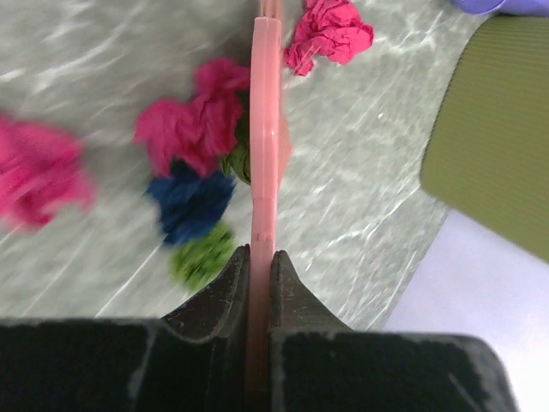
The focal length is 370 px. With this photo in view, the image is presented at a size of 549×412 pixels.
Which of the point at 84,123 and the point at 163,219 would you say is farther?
the point at 163,219

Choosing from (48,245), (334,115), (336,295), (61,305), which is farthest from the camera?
(336,295)

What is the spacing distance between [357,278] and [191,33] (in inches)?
13.06

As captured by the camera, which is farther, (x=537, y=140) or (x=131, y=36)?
(x=537, y=140)

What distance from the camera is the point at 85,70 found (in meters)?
0.169

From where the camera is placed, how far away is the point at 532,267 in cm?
46.8

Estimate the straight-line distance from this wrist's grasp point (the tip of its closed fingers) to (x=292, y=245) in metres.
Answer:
0.178

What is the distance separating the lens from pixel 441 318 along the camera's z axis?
538 millimetres

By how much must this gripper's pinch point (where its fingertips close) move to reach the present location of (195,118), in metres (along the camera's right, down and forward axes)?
(-0.039, -0.066, 0.052)

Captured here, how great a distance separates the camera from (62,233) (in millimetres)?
196

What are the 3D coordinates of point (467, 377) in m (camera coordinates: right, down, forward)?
(0.018, 0.016, 0.033)

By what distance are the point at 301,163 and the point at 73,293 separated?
0.576ft

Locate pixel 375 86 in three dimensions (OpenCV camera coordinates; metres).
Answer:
(0.081, -0.097, 0.298)

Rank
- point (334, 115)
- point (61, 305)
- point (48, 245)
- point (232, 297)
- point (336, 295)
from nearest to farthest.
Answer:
point (232, 297) < point (48, 245) < point (61, 305) < point (334, 115) < point (336, 295)

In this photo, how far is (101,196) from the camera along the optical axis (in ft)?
0.656

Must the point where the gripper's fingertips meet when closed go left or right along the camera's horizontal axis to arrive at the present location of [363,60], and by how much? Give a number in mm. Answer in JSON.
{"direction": "right", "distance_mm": 70}

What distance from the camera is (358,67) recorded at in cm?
27.6

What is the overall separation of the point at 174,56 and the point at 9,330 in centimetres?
17.9

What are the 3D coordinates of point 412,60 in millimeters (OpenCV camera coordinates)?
(117, -124, 313)

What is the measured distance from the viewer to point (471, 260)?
519 mm

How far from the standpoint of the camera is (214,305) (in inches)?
3.39

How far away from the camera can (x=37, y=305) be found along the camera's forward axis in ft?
0.674

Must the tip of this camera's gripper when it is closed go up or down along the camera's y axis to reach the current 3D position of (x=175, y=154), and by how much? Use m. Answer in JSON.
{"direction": "up", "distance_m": 0.046}

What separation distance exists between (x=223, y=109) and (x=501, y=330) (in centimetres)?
48.4

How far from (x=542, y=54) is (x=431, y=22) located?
97mm

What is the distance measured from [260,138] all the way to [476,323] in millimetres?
507
